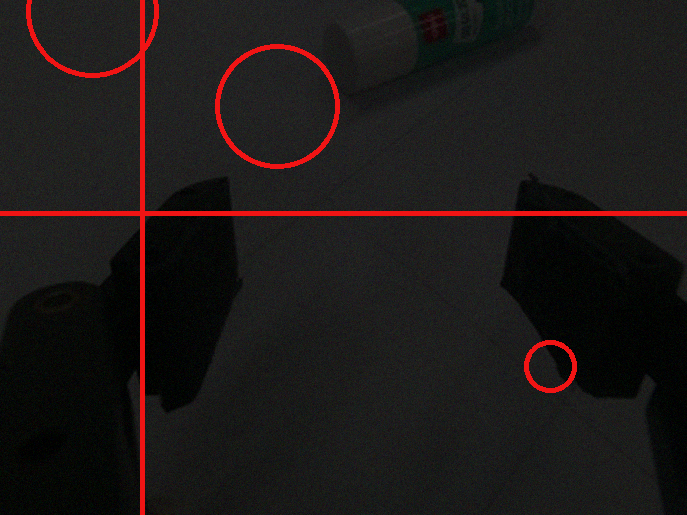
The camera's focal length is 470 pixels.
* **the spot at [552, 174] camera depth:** 16 centimetres
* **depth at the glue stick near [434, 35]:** 17 centimetres
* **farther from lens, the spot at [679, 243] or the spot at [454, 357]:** The spot at [679, 243]
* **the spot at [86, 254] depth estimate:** 14 centimetres
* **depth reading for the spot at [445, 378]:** 13 centimetres
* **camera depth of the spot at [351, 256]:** 14 centimetres
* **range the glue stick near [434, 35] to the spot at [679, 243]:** 11 centimetres
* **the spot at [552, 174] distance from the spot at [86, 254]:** 16 centimetres
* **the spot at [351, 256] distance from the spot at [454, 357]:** 4 centimetres
